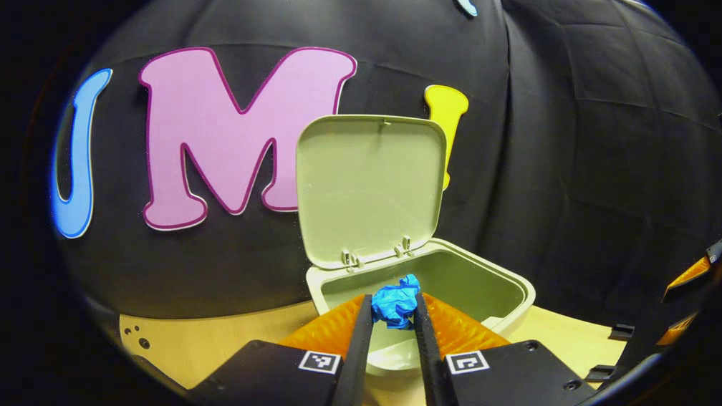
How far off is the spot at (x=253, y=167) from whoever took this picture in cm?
31.6

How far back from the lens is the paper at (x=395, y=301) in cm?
12.6

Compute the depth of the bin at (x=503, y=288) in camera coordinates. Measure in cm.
21.5

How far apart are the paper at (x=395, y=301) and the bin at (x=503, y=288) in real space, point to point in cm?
17.8

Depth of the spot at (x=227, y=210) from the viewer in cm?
31.6

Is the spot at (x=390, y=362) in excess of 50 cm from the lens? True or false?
False

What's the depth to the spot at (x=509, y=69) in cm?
57.1

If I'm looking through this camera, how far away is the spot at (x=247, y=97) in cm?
26.8

